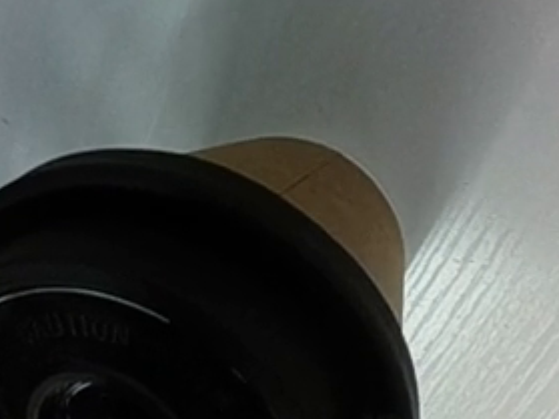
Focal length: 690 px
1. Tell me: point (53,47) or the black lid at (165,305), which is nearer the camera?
Measured from the camera, the closer of point (53,47) and the black lid at (165,305) is the black lid at (165,305).
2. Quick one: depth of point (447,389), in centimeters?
Relative to the camera, point (447,389) sits at a depth of 20 centimeters.
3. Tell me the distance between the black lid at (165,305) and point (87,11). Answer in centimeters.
The distance of the black lid at (165,305) from point (87,11) is about 14 centimeters.
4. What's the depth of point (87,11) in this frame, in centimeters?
Looking through the camera, point (87,11) is about 20 centimeters away.
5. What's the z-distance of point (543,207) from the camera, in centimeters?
Measured from the camera, point (543,207) is 17 centimeters away.
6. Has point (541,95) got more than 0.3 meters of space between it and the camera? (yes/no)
no
